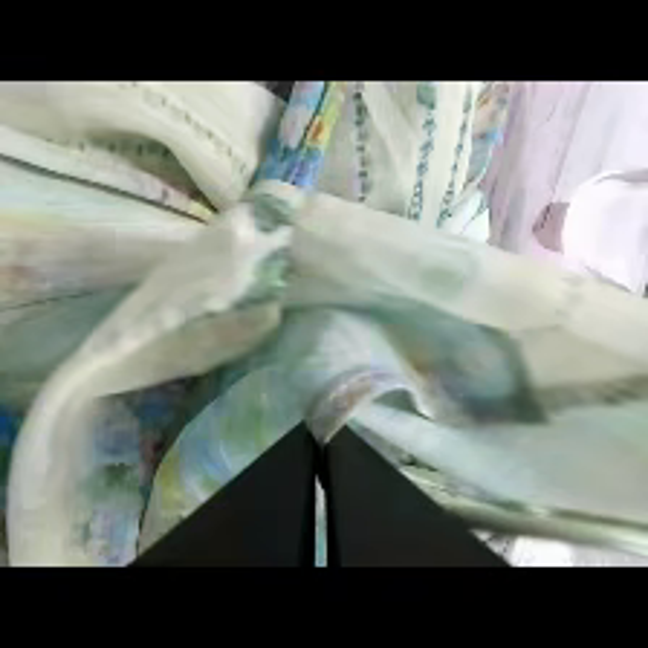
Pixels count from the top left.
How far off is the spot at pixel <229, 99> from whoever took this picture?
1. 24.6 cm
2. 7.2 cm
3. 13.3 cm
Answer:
1
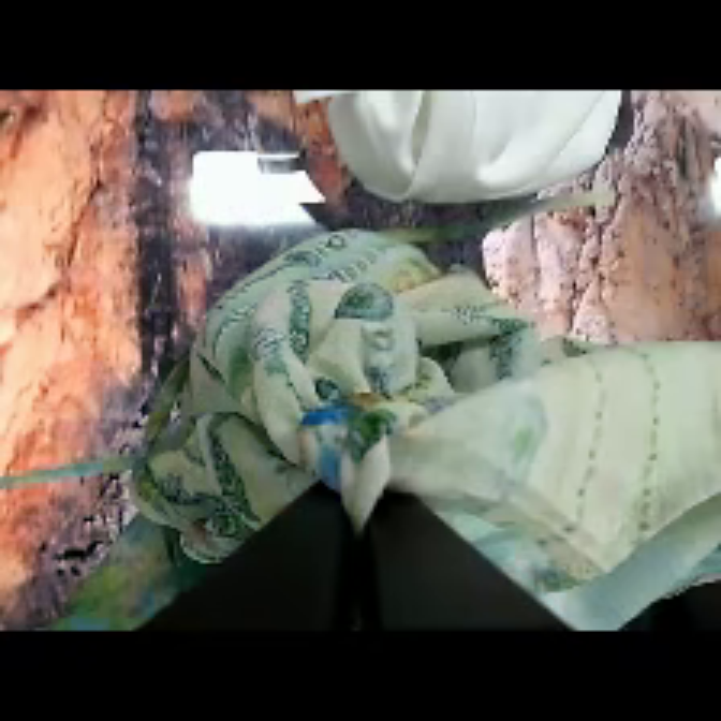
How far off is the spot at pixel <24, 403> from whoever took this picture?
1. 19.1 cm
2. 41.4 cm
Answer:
2
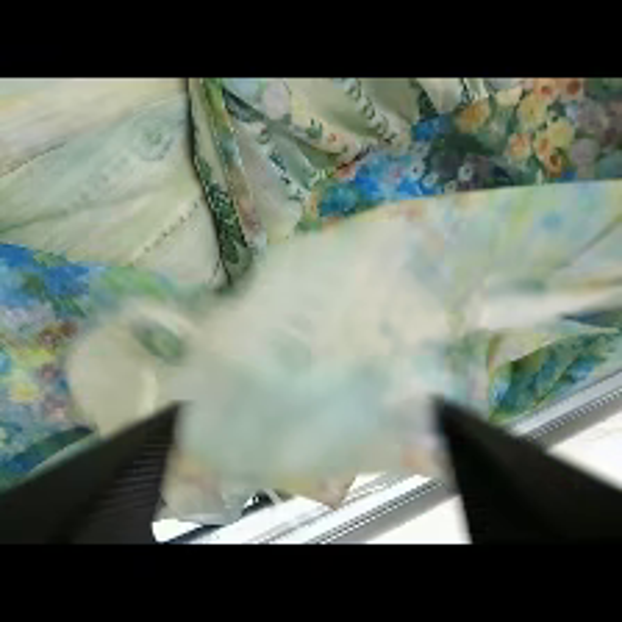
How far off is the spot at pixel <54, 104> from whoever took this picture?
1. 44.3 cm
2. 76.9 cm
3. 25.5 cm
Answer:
3
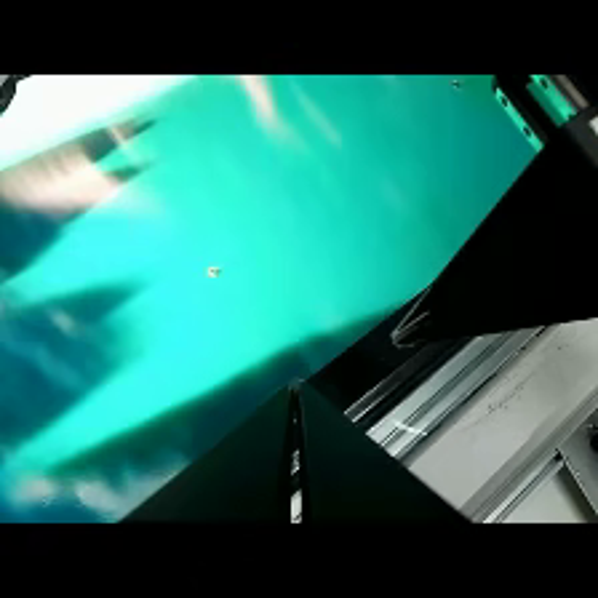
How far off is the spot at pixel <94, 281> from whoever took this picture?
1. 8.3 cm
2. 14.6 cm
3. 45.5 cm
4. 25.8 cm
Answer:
3
